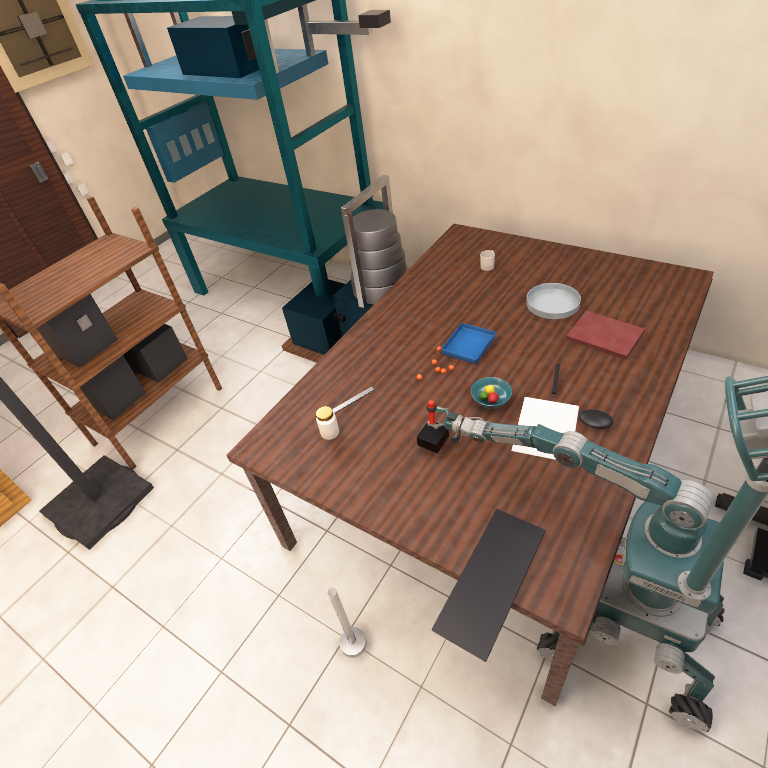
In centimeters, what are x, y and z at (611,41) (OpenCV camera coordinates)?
(112.6, -169.5, 263.1)

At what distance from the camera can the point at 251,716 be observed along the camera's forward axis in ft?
7.34

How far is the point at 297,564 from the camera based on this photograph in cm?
270.9

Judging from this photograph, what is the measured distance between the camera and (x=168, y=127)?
3864mm

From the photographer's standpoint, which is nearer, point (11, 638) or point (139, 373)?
point (11, 638)

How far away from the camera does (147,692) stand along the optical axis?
235.4 cm

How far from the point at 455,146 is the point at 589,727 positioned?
3.20m

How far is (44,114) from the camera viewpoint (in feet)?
13.78

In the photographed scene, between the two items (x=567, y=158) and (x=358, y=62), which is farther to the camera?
(x=358, y=62)

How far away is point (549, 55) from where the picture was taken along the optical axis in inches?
110.84

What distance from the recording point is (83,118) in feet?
14.60

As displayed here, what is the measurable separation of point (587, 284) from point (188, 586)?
2.57m

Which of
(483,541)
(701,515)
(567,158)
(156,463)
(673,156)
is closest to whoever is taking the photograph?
(701,515)

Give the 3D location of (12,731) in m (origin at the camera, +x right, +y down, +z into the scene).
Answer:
(-1.610, 1.506, 2.304)

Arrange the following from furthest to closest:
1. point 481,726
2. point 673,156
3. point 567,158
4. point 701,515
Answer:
point 567,158
point 673,156
point 481,726
point 701,515

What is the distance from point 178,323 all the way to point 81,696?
2.77 m

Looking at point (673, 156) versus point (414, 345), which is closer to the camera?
point (414, 345)

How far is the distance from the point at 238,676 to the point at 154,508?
1138mm

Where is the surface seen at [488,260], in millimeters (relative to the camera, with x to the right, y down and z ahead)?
(574, -679, 2922)

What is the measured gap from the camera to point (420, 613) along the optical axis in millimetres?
2461

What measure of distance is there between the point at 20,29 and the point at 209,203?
1.69 m

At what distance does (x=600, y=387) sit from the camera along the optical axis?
2255 mm

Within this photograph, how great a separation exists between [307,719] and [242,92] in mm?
3203
